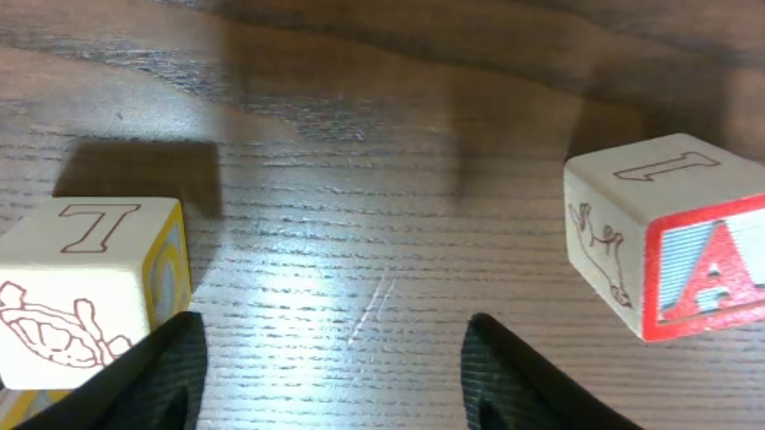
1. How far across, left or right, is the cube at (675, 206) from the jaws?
6.4 centimetres right, more or less.
